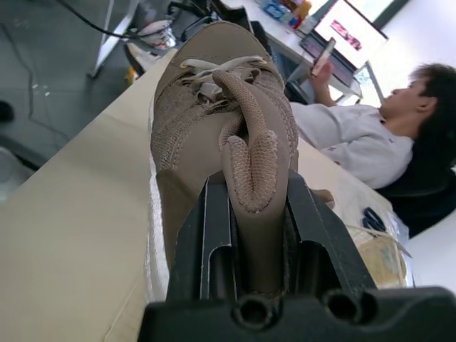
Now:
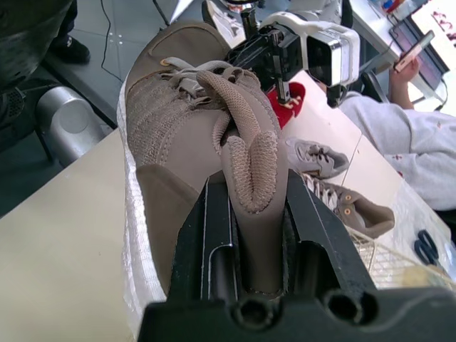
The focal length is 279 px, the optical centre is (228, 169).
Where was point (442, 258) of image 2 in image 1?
[390, 229]
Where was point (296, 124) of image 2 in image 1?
hidden
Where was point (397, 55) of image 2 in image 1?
[311, 62]
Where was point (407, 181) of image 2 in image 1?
[344, 168]
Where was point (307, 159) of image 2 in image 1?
hidden
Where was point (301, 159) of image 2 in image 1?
hidden
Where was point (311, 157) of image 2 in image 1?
hidden
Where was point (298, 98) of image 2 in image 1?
hidden
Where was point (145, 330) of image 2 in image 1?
on the gripper
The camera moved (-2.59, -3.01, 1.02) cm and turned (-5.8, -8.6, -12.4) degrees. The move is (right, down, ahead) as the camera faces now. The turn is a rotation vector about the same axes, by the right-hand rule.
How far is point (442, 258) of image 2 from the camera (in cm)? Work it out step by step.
Same point in image 1: (390, 229)
Lens distortion: small
Without the rotation = (390, 229) rotated by (5.8, 8.6, 12.4) degrees = (431, 245)
Shift in y = 245 - 258 = -13 px
Pixels from centre = 245 - 169 = 76 px
Depth = (focal length · move down - pixels from centre · move ahead) / shift = (279 · (-3.01) - 76 · 1.02) / (-13) = (-839.79 - 77.52) / (-13) = -917.31 / (-13) = 70.6 cm
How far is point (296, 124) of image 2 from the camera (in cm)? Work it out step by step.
Same point in image 1: hidden, so can't triangulate
Depth ≈ 59.6 cm
